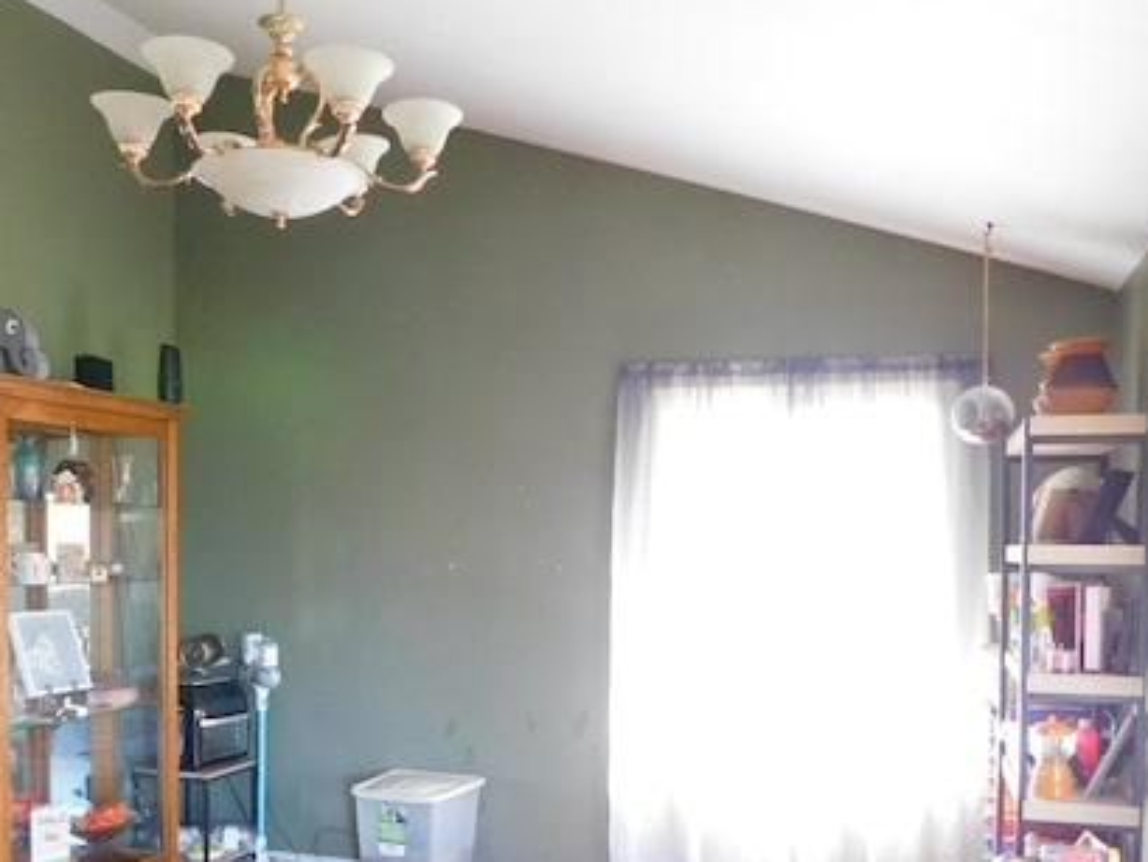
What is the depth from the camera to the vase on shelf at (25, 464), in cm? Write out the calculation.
Edge pixels: (26, 435), (24, 500)
Actual size parallel to the image plane ≈ 22.6 cm
Size in the image = √((26 − 24)² + (500 − 435)²) = 65 px
Focal length ≈ 1120 px
Distance from the camera = focal length × actual size ÷ size in the image = 1120 × 22.6 ÷ 65 = 389.4 cm
